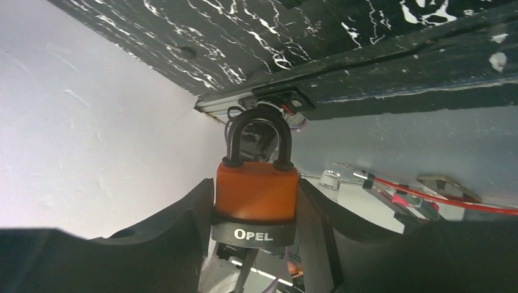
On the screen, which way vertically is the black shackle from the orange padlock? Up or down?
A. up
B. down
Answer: A
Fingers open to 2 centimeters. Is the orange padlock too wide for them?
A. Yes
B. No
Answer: A
